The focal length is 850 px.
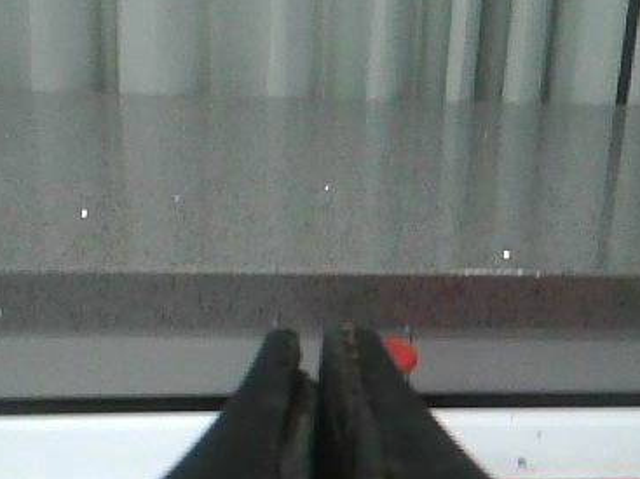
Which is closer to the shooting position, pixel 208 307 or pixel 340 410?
pixel 340 410

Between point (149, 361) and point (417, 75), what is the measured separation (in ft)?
1.939

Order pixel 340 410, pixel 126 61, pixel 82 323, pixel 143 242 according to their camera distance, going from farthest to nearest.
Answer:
pixel 126 61
pixel 143 242
pixel 82 323
pixel 340 410

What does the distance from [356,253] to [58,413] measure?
21.8cm

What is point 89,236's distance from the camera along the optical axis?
58.4 centimetres

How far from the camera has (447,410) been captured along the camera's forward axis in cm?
57.7

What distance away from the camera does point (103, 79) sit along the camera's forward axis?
1.042 m

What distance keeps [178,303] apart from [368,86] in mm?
542

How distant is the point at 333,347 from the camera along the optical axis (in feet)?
0.380

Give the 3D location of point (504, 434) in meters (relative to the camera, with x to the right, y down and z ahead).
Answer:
(0.116, 0.122, 0.544)

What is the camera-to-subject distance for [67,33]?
3.277 feet

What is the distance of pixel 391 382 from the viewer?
0.339 feet

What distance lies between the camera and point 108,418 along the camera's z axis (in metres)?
0.551

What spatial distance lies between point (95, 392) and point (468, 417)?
0.242 m

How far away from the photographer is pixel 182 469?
0.274ft

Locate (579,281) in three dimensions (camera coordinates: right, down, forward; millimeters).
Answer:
(164, 26, 542)

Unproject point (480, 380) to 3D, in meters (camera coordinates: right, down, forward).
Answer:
(0.107, 0.094, 0.576)

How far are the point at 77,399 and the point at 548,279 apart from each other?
0.312 metres

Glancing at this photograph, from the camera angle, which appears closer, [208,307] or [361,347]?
[361,347]

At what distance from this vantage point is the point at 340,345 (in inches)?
4.54

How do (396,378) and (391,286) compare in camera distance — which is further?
(391,286)

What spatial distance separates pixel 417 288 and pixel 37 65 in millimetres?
652

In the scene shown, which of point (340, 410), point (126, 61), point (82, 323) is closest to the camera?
point (340, 410)
